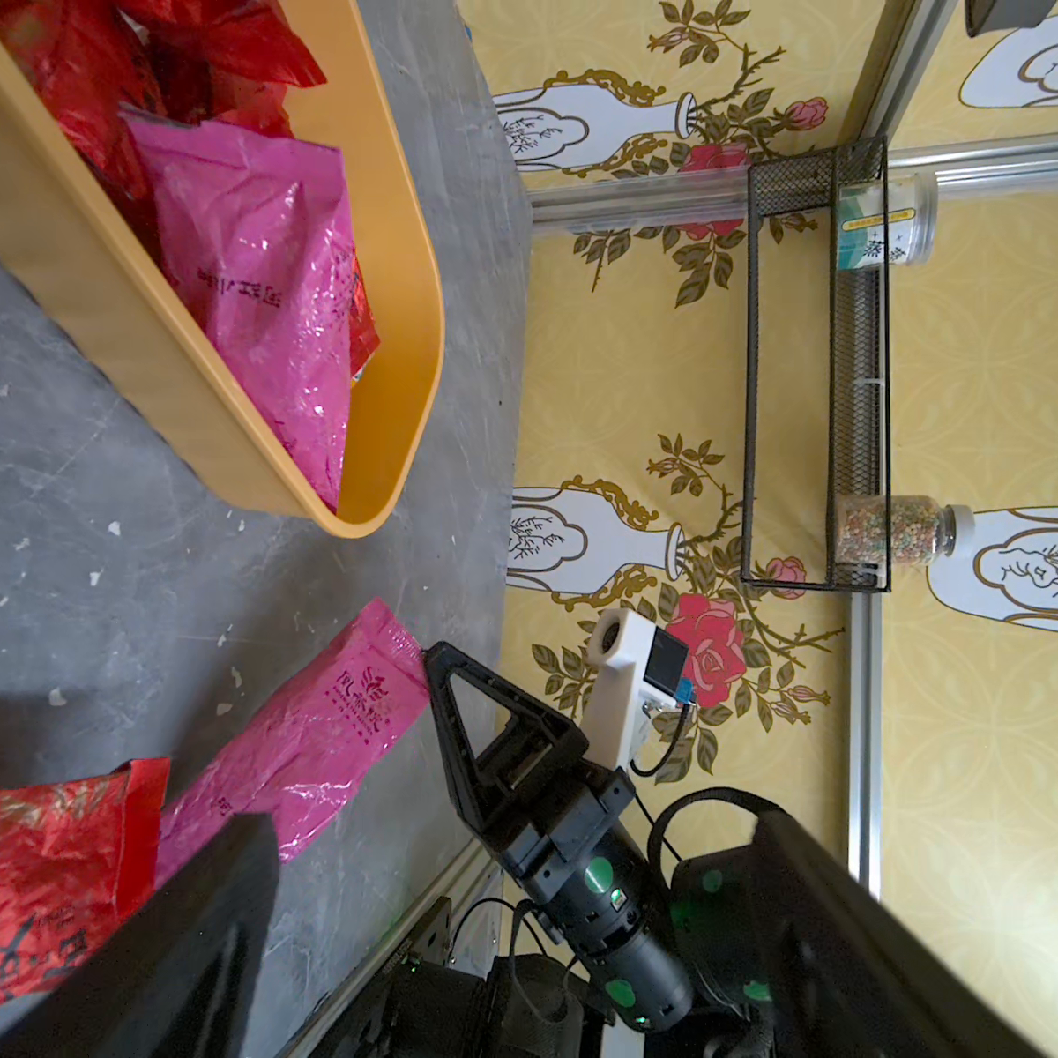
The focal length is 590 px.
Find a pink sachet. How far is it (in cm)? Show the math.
Location: (295, 765)
Opposite edges: (249, 723), (340, 808)
Span in pixels = sqrt((340 - 249)**2 + (808 - 723)**2) = 125 px
True span ~ 5.2 cm
Depth = focal length * true span / span in pixels = 590 * 5.2 / 125 = 24.5 cm
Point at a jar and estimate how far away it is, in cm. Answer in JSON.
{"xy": [930, 526], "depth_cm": 54.5}
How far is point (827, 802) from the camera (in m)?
0.65
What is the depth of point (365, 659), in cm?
27.8
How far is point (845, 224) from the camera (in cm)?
61.2
